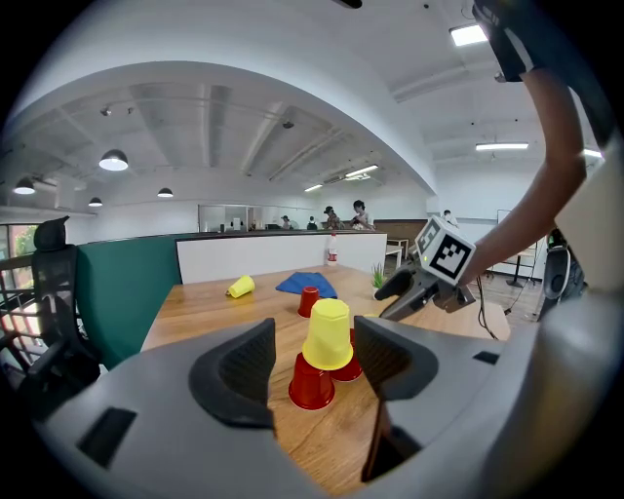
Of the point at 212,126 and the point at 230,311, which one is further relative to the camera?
the point at 212,126

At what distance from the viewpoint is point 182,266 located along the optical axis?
54.0 cm

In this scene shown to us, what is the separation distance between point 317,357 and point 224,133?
4477 mm

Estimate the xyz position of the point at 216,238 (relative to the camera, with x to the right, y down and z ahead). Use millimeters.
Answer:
(-449, -50, 621)

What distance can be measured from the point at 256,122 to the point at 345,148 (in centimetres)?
235.7

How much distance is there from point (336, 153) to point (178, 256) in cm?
452.9

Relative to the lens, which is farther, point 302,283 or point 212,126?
point 212,126

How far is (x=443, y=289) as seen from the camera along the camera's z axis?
16.9 cm

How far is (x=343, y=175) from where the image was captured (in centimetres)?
447.5

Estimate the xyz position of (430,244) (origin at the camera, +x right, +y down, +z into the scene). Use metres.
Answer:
(0.169, -0.007, 0.177)

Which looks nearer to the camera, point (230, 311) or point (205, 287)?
point (230, 311)

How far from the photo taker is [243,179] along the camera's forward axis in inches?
191.84

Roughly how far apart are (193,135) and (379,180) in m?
5.62

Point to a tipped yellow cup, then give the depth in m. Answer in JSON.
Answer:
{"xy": [240, 287], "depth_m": 0.492}

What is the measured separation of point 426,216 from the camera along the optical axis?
12.080 ft

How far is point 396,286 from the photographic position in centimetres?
27.9

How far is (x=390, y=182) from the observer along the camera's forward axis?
4.34m

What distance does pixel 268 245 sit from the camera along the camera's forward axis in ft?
2.55
